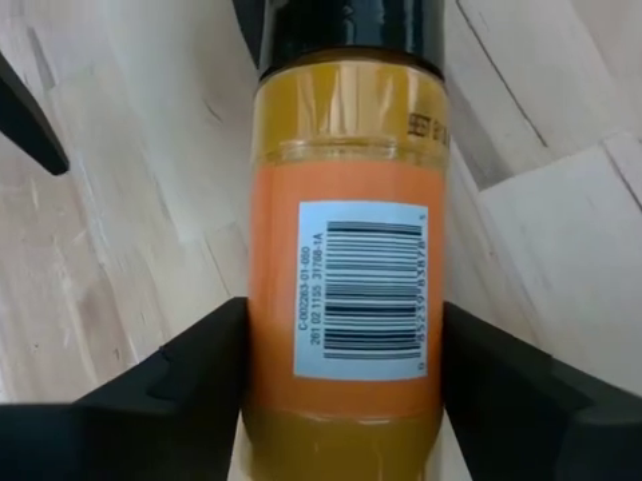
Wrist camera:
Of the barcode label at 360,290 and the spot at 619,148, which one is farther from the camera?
spot at 619,148
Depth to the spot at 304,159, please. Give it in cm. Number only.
8.5
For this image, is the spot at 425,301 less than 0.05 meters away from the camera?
no
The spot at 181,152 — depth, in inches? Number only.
5.6
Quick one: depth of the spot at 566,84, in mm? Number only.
122
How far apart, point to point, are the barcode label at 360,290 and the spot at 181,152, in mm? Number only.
90
